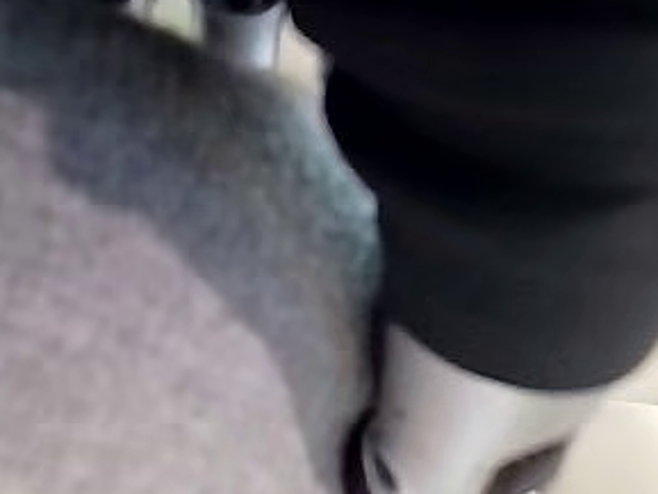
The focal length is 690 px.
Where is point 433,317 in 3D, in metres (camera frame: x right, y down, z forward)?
(0.010, 0.007, 0.073)

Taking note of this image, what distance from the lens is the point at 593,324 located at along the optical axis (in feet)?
0.223

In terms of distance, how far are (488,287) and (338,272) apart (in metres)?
0.025

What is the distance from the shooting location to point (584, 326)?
0.224 ft

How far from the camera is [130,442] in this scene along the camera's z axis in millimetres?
69

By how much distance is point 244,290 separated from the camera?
0.079 m

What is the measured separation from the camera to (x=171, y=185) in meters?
0.075

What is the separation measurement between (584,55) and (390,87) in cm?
1.5

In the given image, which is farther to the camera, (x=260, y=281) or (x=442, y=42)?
(x=260, y=281)

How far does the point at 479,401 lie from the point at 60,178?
50mm

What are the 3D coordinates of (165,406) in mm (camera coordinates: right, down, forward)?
(-18, 17, 72)

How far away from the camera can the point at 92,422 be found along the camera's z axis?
67mm

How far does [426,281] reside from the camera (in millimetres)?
70

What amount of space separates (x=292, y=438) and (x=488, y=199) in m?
0.040

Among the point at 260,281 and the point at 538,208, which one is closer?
the point at 538,208

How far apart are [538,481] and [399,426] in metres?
0.018

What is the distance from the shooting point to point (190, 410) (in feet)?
0.243

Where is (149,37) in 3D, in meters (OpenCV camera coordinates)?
(-0.020, -0.024, 0.076)

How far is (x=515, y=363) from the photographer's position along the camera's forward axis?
73 mm

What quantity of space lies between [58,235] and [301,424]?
3.8 cm
